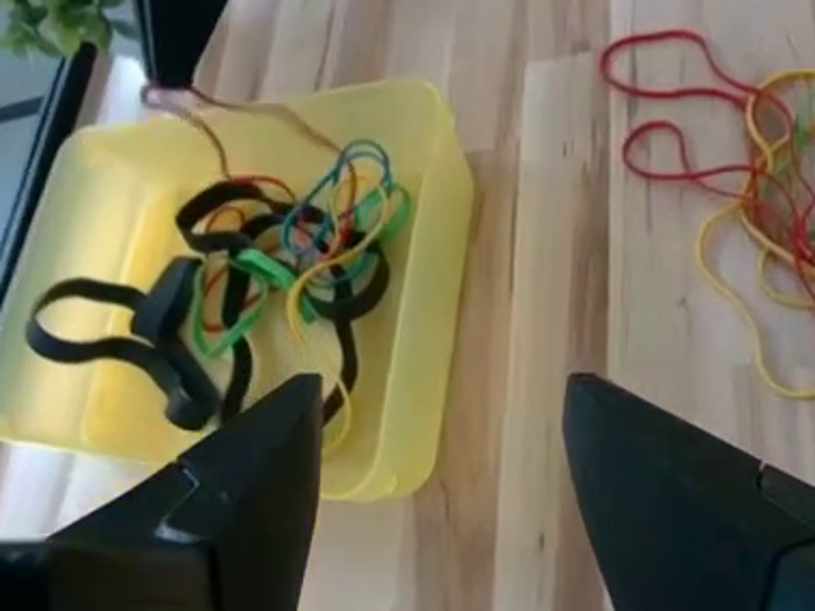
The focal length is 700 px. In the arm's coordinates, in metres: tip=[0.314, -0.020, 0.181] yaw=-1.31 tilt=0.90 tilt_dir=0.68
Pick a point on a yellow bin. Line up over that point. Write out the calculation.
Yellow bin: pixel (134, 166)
Where the gripper would land: (649, 533)
Gap right in the image: about -0.274 m
Gap up in the image: about 0.230 m
Image right, in the arm's axes = (cos(yaw), sin(yaw)) = (cos(-1.31), sin(-1.31)) = (0.258, -0.966)
Image up, in the arm's axes = (-sin(yaw), cos(yaw)) = (0.966, 0.258)
Move = gap right * image right + gap up * image up = -0.274 * (0.258, -0.966) + 0.230 * (0.966, 0.258) = (0.151, 0.324) m
Goal = tip + move = (0.314, -0.020) + (0.151, 0.324) = (0.465, 0.304) m
Length of the move = sqrt(0.151^2 + 0.324^2) = 0.357 m
Lined up before moving (within 0.02 m)? 0.357 >= 0.02, so no
